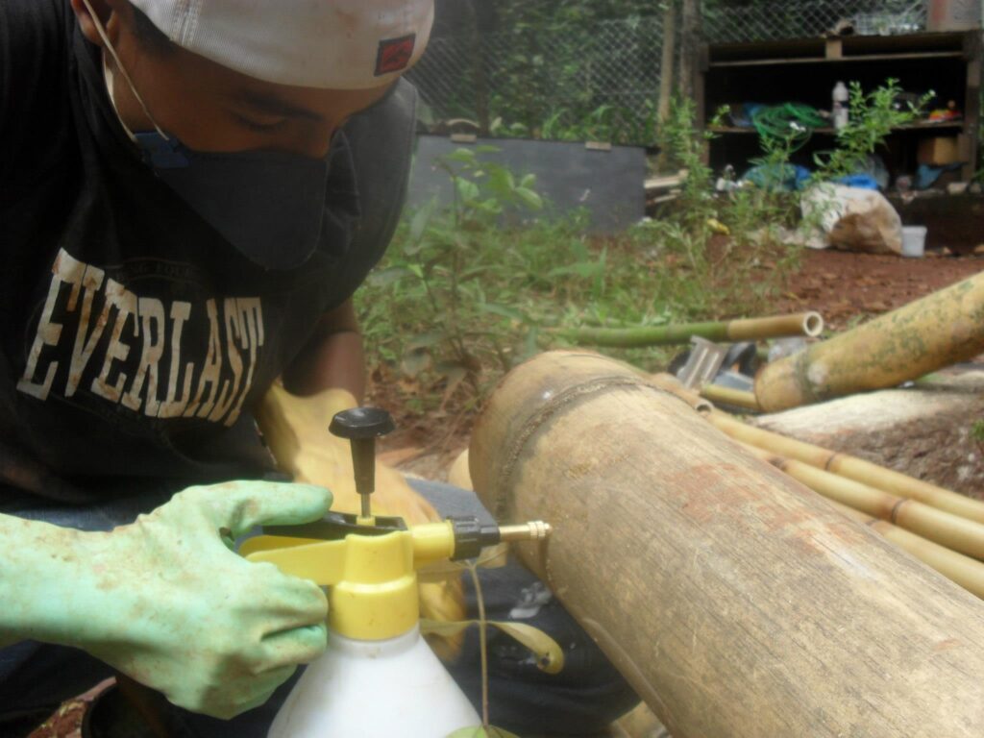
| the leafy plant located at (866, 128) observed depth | 4.7 metres. |
